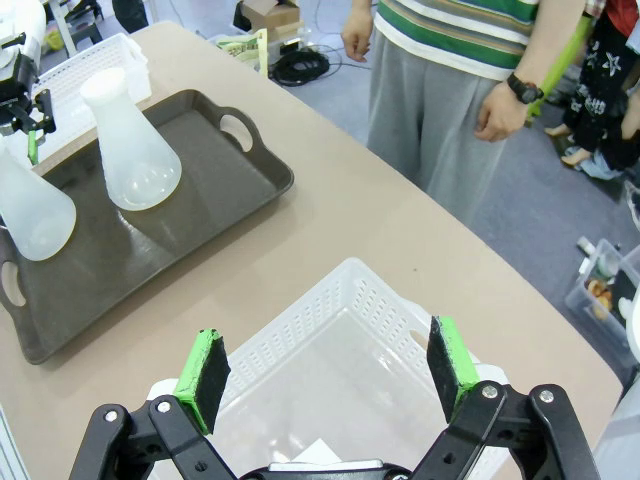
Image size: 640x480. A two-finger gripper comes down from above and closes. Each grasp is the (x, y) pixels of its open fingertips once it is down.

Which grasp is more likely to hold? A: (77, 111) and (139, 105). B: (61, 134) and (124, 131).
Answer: A

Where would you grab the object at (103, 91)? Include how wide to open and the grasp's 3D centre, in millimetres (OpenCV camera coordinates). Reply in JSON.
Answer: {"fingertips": [[76, 116], [143, 101]], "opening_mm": 84, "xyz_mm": [-223, -147, 316]}

